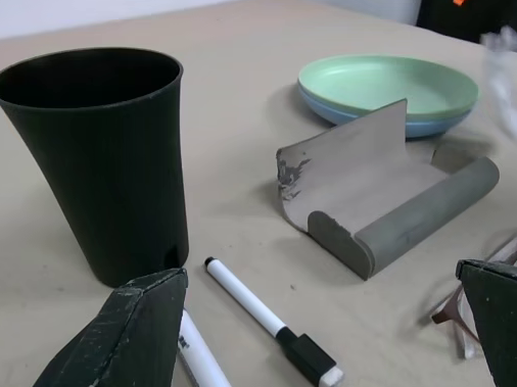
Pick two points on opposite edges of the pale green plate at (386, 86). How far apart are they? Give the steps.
Physical size: about 17.8 cm
Opposite edges: (300, 76), (477, 97)
Apparent size = sqrt((477 - 300)^2 + (97 - 76)^2) = 178 px
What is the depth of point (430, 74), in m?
0.47
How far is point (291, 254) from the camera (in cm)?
24.5
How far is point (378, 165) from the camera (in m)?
0.31
